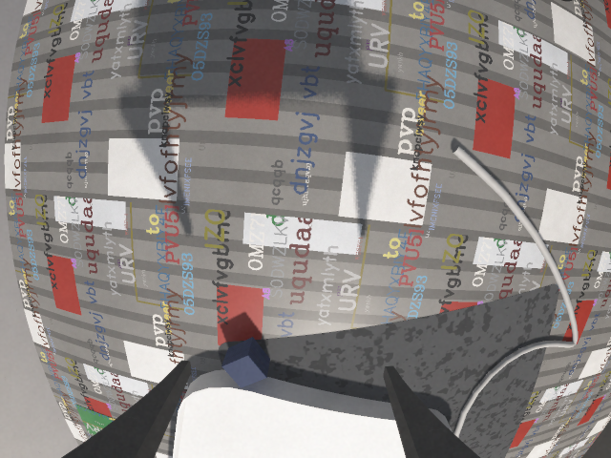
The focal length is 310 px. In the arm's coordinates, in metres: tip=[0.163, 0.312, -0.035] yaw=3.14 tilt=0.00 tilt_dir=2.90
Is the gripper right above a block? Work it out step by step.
Block: at (246, 363)
Where the gripper would land: (290, 314)
Error right in the image ≈ -0.029 m
Error up in the image ≈ -0.027 m
Image right, in the arm's axes = (cos(yaw), sin(yaw)) = (cos(3.14), sin(3.14)) = (-1.000, 0.002)
Image up, in the arm's axes = (-sin(yaw), cos(yaw)) = (-0.002, -1.000)
Move = error right × image right + error up × image up = -0.029 × (-1.000, 0.002) + (-0.027) × (-0.002, -1.000) = (0.029, 0.027) m
Target = tip + move = (0.163, 0.312) + (0.029, 0.027) = (0.192, 0.339) m
Distance to move = √(0.029² + 0.027²) = 0.040 m
Lined up (within 0.02 m)? 0.040 ≥ 0.02, so no
